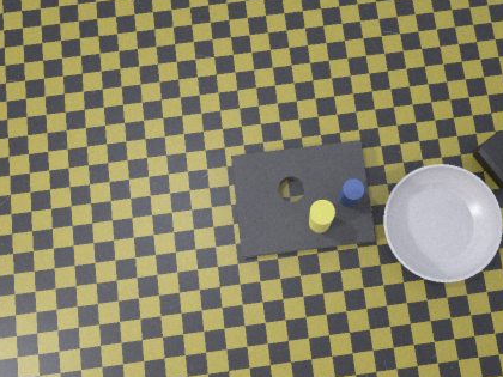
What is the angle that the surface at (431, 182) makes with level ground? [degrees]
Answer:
38
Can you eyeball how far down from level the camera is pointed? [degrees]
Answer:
78
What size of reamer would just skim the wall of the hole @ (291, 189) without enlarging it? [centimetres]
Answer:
2.0
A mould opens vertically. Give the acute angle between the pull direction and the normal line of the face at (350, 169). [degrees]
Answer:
0
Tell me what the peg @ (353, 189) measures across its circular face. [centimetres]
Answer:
1.5
